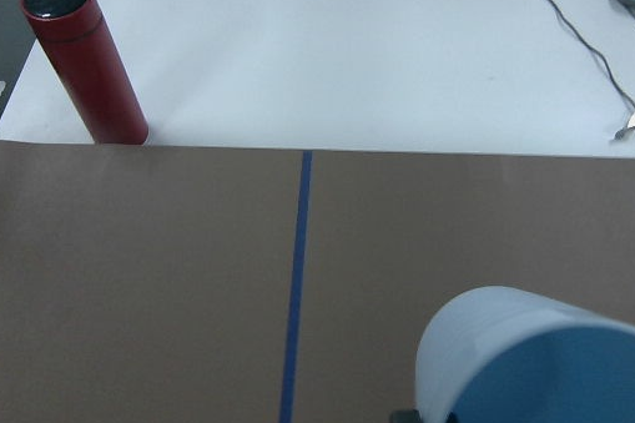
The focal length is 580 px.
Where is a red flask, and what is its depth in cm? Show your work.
Position in the image: (81, 56)
Edges: (59, 78), (116, 49)
Size in the image = sqrt((116 - 59)**2 + (78 - 49)**2) = 64 px
Physical size ~ 6.1 cm
Depth = focal length * physical size / size in the image = 580 * 6.1 / 64 = 55.3 cm
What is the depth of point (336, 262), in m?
0.532
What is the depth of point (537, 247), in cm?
55.3
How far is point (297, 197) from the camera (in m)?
0.564
